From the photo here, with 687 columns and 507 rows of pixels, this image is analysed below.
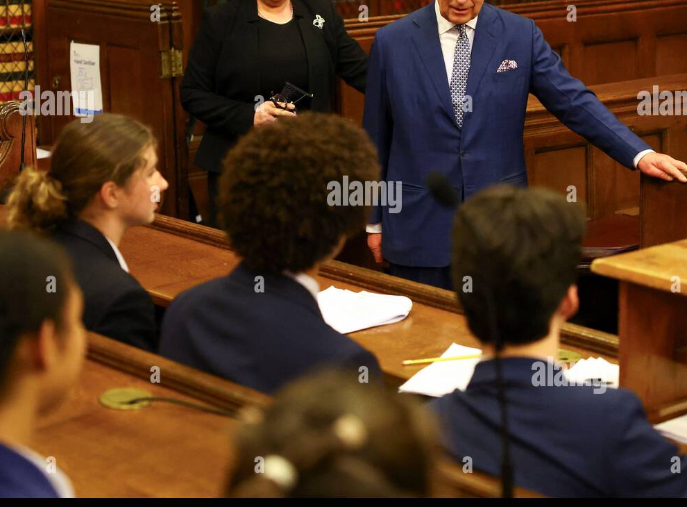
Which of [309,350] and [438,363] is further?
[438,363]

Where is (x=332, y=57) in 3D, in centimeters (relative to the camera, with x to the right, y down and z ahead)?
(-4, -64, 404)

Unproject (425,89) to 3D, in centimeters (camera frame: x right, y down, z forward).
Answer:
(24, -47, 353)

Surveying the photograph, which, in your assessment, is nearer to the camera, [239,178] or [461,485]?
[461,485]

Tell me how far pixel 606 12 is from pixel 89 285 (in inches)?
169

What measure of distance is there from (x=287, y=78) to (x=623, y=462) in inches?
99.1

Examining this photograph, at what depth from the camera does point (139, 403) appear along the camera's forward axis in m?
2.09

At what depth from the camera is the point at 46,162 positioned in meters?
5.05

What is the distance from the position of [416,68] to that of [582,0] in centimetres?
276

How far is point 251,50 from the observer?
3860 millimetres

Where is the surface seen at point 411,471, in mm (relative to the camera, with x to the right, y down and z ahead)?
(50, 158, 894)

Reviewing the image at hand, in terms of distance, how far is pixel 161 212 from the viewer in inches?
220

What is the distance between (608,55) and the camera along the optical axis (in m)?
6.20

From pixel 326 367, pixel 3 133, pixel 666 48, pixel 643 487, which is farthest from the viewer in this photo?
pixel 666 48

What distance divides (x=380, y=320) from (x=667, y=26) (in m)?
4.17

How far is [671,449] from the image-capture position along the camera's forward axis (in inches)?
64.0

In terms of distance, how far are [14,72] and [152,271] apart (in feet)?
9.86

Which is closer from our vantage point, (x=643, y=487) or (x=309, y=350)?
(x=643, y=487)

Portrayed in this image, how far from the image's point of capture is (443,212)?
3547 mm

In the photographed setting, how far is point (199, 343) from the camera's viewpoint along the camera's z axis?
6.94ft

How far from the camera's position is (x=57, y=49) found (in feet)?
18.9

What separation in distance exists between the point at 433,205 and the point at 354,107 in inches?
68.2

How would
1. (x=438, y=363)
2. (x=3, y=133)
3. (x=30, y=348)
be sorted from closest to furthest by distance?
(x=30, y=348), (x=438, y=363), (x=3, y=133)
